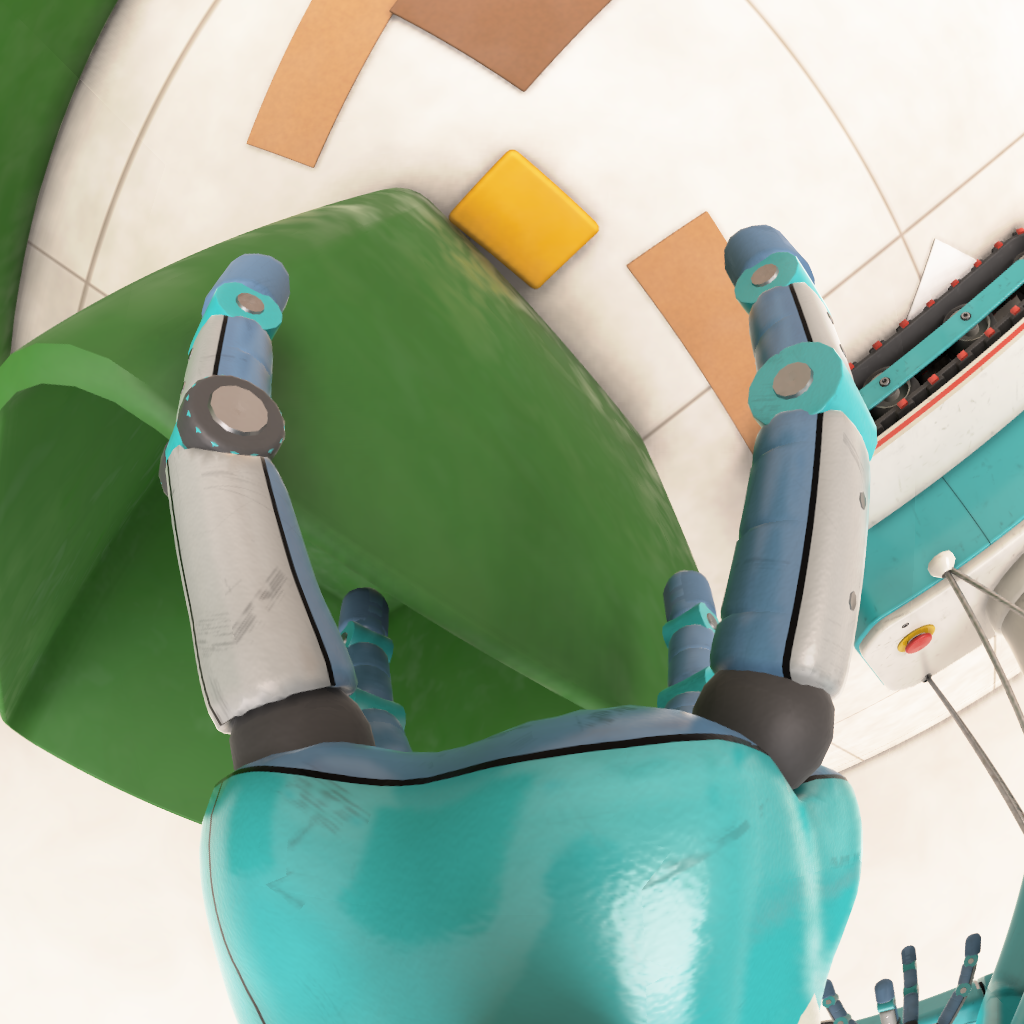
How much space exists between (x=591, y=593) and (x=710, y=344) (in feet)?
1.208

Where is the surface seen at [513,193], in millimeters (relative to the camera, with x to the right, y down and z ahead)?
(1, -249, 349)

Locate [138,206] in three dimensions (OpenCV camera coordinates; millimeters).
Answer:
(-359, -293, 338)

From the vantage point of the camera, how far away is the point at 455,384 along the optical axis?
0.625 feet

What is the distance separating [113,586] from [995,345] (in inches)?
36.53

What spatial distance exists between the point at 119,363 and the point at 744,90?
46.5 cm

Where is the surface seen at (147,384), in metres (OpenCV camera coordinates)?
(-0.066, -0.023, 0.075)

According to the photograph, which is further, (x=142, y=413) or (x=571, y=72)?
(x=571, y=72)

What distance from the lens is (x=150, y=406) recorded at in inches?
2.98

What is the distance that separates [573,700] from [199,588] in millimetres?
121

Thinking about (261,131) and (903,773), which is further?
(903,773)

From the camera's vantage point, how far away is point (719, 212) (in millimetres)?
368

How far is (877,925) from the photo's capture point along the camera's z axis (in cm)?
108.1

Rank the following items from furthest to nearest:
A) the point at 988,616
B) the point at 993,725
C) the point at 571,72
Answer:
the point at 993,725 > the point at 988,616 > the point at 571,72

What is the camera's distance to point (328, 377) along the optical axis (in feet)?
0.408

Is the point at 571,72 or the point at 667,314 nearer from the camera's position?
the point at 571,72

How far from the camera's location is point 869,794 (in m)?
1.430

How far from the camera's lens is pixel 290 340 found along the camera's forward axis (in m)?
0.118

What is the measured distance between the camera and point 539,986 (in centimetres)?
2.2

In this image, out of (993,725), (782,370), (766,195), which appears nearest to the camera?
(782,370)

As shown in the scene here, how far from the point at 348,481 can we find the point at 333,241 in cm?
12.2

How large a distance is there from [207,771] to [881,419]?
0.784 meters

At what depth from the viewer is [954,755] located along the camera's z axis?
123.6cm
